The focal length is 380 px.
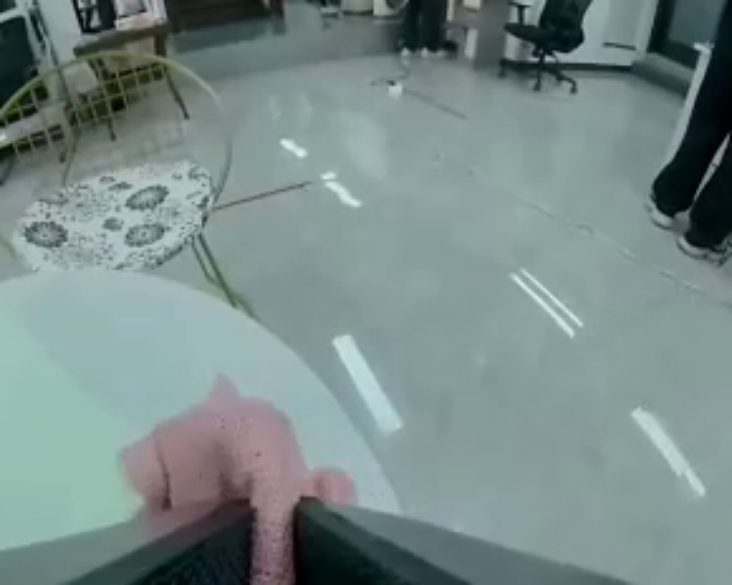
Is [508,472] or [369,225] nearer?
[508,472]

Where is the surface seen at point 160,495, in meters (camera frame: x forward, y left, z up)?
(0.105, 0.067, -0.069)

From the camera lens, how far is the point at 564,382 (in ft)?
3.298

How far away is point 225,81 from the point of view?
274.4 centimetres

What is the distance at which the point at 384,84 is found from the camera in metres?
2.668

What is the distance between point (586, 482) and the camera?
0.812m

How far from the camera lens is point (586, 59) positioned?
338.9cm

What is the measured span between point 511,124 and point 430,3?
1.890m

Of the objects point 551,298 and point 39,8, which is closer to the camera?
point 551,298

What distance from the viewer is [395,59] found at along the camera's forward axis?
10.572 feet

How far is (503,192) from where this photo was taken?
1664 millimetres

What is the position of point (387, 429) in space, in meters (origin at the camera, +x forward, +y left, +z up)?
(0.872, -0.057, -0.319)

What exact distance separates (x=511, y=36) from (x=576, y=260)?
2.811 meters

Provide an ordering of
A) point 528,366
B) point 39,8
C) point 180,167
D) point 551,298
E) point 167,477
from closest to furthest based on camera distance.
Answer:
1. point 167,477
2. point 180,167
3. point 528,366
4. point 551,298
5. point 39,8

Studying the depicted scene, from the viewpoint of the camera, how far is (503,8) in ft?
9.475

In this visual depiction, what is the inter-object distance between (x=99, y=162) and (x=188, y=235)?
6.187ft

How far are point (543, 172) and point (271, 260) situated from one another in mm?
1412

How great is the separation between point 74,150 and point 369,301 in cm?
228.2

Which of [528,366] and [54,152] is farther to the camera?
[54,152]

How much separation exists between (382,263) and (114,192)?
83.5 cm

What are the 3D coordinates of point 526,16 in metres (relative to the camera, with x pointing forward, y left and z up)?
(2.945, -1.480, 2.360)

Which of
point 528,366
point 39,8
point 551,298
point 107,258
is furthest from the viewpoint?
point 39,8

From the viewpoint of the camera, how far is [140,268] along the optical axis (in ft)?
1.719
